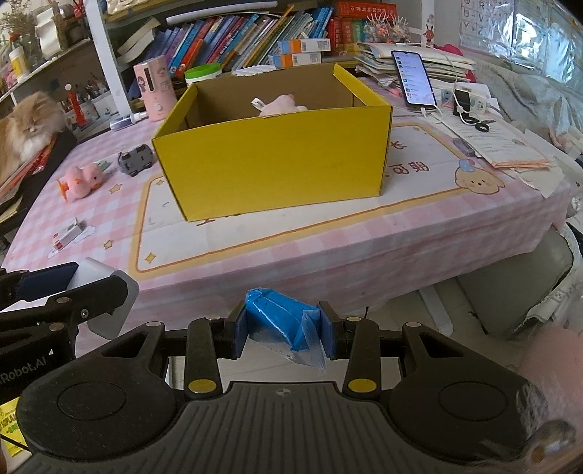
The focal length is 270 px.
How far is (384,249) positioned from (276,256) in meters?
0.123

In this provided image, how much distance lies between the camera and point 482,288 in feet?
2.627

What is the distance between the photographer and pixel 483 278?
0.780m

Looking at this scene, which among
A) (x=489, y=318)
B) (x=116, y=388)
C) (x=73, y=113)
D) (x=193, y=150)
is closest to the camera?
(x=116, y=388)

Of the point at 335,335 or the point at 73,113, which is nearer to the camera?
the point at 335,335

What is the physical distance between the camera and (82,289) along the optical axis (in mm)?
105

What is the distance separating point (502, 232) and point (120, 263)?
556 mm

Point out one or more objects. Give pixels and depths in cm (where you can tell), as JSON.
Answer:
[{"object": "grey seat", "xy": [510, 277], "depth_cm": 62.4}, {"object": "cat", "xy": [26, 128]}, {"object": "phone", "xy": [414, 78], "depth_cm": 46.2}]

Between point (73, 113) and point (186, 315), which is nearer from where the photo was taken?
point (186, 315)

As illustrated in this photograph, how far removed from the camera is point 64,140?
581 mm

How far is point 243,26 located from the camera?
0.582 meters

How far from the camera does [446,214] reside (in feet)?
0.939

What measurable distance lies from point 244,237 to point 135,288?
0.515 ft

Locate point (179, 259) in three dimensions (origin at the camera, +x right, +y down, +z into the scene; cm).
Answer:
(-11.0, 1.8, 28.1)

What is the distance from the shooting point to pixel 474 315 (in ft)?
2.902

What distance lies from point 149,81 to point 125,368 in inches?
26.06

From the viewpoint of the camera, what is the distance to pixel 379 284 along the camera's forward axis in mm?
344

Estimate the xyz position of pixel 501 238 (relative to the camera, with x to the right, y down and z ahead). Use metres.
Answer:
(0.368, -0.006, 0.347)
